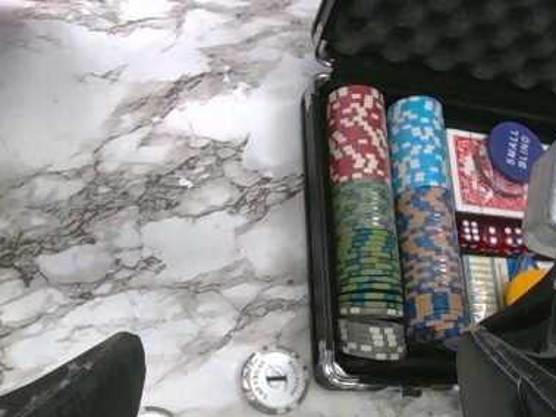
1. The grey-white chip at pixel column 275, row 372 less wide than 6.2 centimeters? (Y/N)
Y
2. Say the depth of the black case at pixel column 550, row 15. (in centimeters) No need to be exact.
42 centimeters
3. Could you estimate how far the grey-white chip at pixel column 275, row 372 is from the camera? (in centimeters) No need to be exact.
37 centimeters
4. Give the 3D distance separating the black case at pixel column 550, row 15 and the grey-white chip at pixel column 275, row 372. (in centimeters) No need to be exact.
30 centimeters
